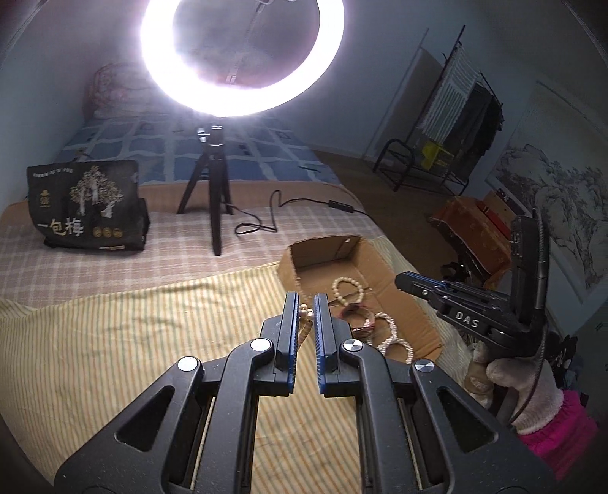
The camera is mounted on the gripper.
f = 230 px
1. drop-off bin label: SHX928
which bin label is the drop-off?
The drop-off bin label is SHX928.
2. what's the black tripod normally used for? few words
holding up a light or camera
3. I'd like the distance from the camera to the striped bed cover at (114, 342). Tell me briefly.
Looks like 0.198m.
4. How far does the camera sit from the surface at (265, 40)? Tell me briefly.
Its depth is about 0.209m.
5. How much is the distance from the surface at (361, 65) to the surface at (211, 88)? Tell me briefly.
Around 1.775m, point to point.
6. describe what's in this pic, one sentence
Gripper jaws are in front of a cardboard box of beaded jewelry on a striped cloth, with a lit ring light on a tripod behind, a black bag to the left, and a gloved hand with another gripper on the right.
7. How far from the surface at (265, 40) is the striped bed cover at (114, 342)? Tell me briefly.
Roughly 0.418m in a straight line.
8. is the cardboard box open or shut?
open
